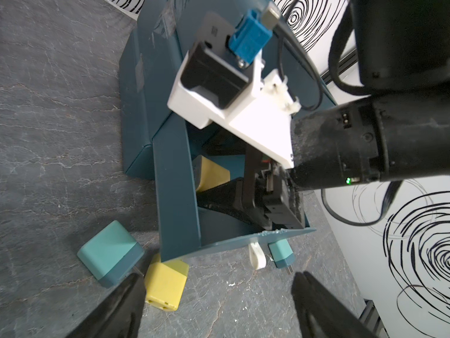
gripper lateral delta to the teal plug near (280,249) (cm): 12 right
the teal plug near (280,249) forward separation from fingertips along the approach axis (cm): 21
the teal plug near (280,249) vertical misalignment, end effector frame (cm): 22 down
